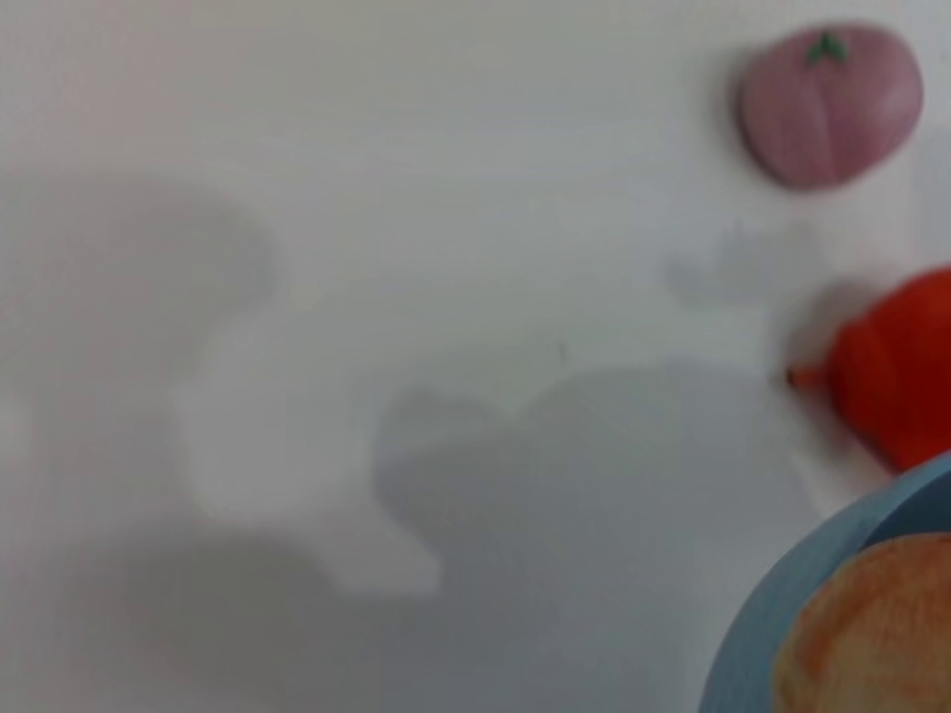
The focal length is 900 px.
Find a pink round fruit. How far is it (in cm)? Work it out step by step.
Pixel: (834, 95)
Opposite edges: (796, 32), (865, 169)
Size in the image = √((865 - 796)² + (169 - 32)²) = 153 px
Physical size ≈ 5.8 cm
Distance = focal length × physical size / size in the image = 900 × 5.8 / 153 = 34.1 cm
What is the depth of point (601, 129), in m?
0.319
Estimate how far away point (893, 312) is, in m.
0.314
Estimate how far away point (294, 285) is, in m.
0.248
